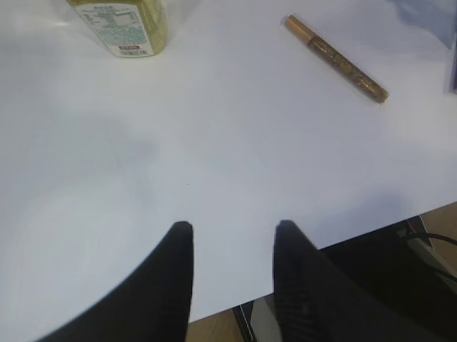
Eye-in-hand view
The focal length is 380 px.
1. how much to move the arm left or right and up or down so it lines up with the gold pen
right 3.3 inches, up 1.4 inches
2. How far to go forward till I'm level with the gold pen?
11.7 inches
